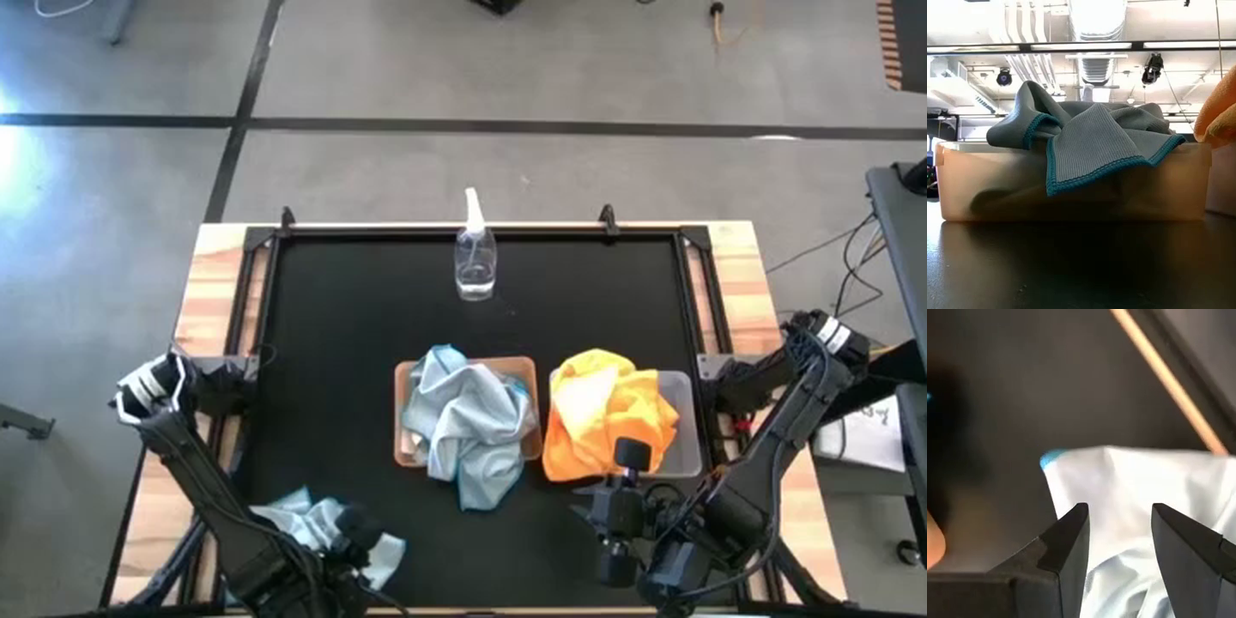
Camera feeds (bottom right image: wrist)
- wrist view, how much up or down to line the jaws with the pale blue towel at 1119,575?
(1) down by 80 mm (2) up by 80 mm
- (1)
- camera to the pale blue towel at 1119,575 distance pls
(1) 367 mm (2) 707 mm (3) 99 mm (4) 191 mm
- (4)
